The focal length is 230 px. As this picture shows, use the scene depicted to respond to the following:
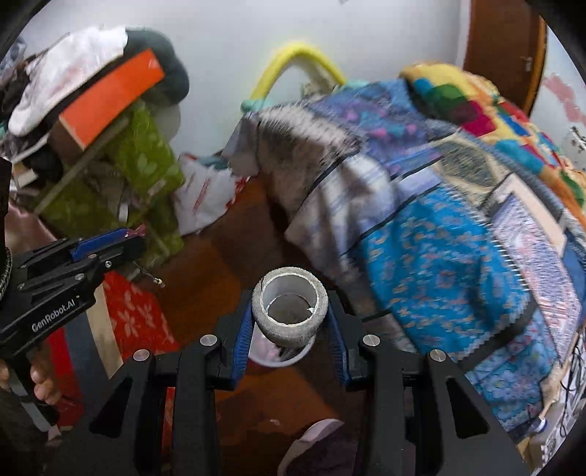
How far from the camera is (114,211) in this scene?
0.48 metres

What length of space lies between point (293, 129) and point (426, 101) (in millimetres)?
551

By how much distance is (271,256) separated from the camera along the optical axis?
30.67 inches

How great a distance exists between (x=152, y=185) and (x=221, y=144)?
61.0cm

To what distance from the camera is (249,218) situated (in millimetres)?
878

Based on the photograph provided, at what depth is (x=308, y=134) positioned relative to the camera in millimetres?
327

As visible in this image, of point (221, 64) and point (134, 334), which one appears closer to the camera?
point (134, 334)

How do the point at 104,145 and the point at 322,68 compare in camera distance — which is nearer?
the point at 104,145

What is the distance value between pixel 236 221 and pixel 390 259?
686 mm

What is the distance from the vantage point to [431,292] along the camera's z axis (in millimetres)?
257

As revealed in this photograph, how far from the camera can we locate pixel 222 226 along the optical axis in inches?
34.40

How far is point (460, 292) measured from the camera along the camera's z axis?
0.24 metres

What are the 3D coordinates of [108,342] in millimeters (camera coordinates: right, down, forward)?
(-367, 207, 326)

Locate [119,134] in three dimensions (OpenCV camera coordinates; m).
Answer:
(-0.367, -0.238, 0.355)

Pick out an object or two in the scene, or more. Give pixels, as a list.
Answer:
- tape roll (289,311)

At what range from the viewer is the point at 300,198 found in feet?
1.22

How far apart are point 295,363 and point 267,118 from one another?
626mm

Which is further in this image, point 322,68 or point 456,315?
point 322,68
